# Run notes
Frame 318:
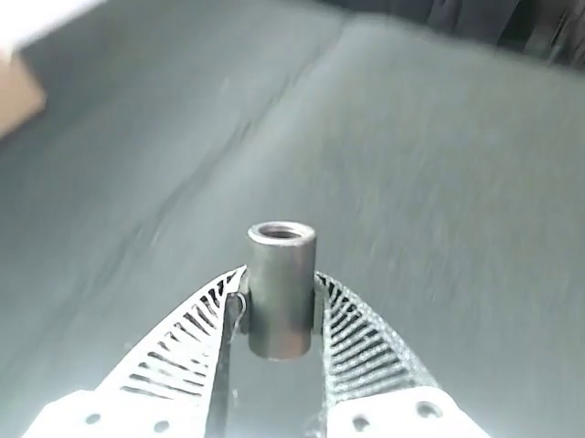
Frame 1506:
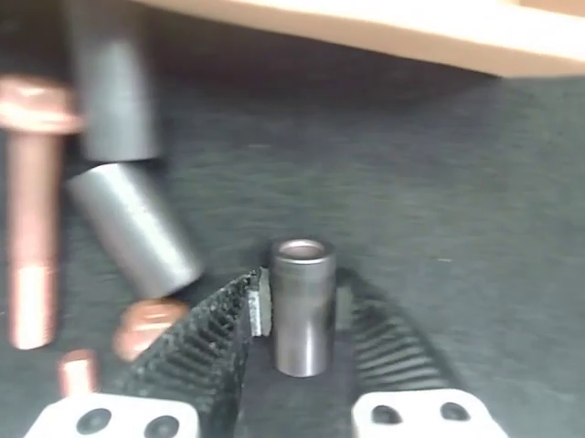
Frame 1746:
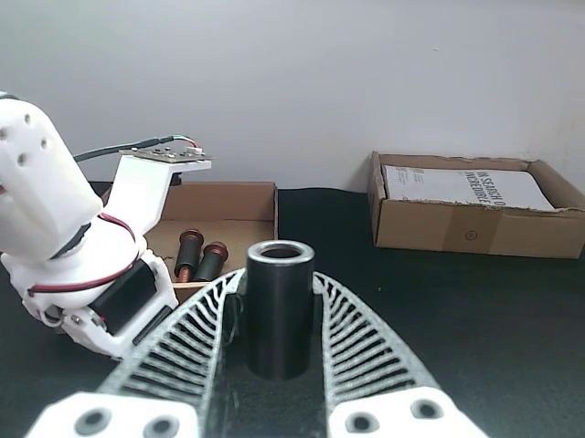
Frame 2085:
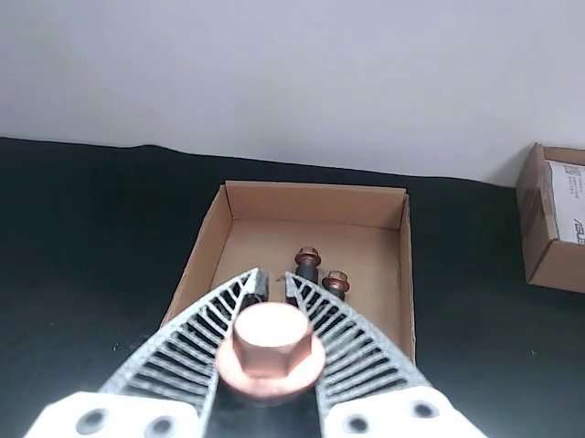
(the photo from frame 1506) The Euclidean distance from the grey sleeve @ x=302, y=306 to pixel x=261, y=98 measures 55 millimetres.
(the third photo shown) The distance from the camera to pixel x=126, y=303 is 191 millimetres.
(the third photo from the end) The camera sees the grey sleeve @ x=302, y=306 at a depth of 107 millimetres.
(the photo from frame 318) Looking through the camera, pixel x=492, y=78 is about 396 millimetres away.
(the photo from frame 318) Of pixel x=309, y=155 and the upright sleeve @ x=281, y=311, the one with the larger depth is pixel x=309, y=155.
